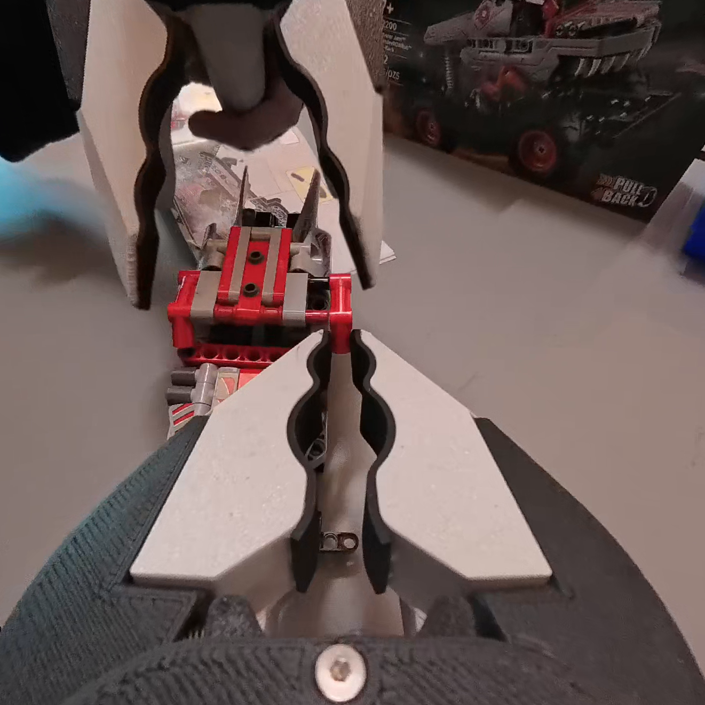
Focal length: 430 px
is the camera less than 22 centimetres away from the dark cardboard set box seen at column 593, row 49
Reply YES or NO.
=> NO
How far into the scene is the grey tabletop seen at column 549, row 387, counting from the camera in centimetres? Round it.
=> 25 centimetres
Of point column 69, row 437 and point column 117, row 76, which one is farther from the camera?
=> Point column 69, row 437
